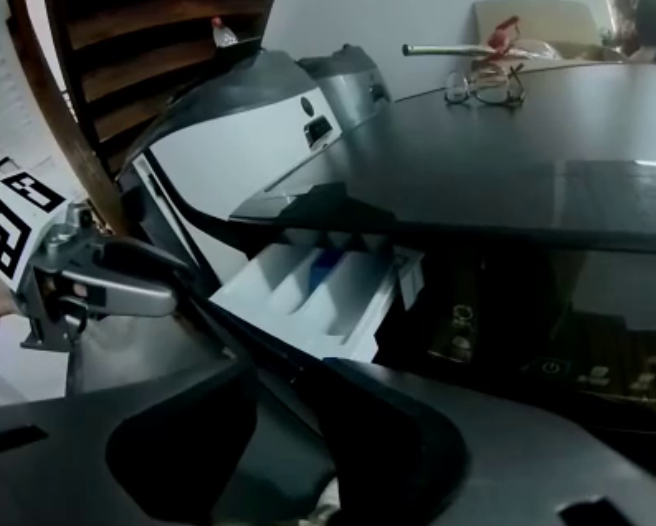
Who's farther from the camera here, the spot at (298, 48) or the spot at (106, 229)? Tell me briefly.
The spot at (298, 48), by depth.
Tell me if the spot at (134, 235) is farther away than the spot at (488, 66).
yes
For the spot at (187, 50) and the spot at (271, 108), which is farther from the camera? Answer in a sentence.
The farther one is the spot at (187, 50).
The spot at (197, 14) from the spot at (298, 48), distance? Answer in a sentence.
They're about 681 millimeters apart.
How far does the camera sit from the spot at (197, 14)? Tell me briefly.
786 millimeters or so.
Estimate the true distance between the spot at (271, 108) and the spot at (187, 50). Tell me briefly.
Around 1206 millimeters.
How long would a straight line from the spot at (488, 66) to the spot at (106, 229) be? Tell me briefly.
1842 millimeters
